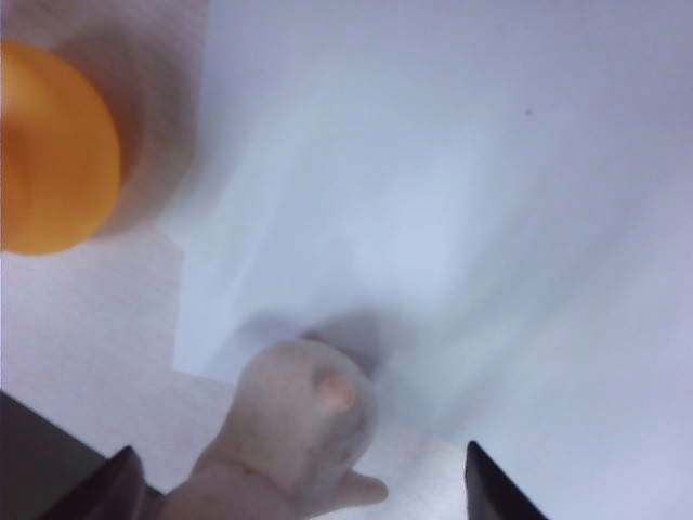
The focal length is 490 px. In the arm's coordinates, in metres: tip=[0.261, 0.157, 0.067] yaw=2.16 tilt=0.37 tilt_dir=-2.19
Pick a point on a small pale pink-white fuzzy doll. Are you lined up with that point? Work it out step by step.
Small pale pink-white fuzzy doll: pixel (299, 425)
Going straight down, the gripper lands at: (313, 434)
Error right in the image ≈ -0.003 m
Error up in the image ≈ 0.001 m
Image right, in the arm's axes = (cos(yaw), sin(yaw)) = (cos(2.16), sin(2.16)) = (-0.556, 0.831)
Image up, in the arm's axes = (-sin(yaw), cos(yaw)) = (-0.831, -0.556)
Move = error right × image right + error up × image up = -0.003 × (-0.556, 0.831) + 0.001 × (-0.831, -0.556) = (0.001, -0.003) m
Goal = tip + move = (0.261, 0.157) + (0.001, -0.003) = (0.262, 0.154) m
Length of the move = √(0.001² + (-0.003)²) = 0.003 m
Lined up (within 0.02 m)? 0.003 < 0.02, so yes
